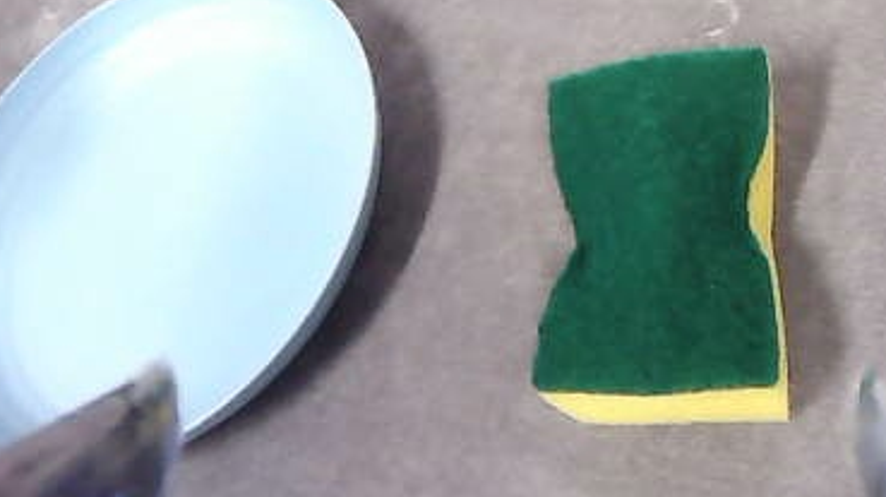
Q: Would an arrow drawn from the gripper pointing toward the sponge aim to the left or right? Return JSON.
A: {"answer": "right"}
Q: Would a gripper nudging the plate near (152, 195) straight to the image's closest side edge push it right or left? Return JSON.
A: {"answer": "left"}
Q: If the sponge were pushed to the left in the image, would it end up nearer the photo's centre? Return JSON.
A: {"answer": "yes"}
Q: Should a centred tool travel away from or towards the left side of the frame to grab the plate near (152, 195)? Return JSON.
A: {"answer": "towards"}
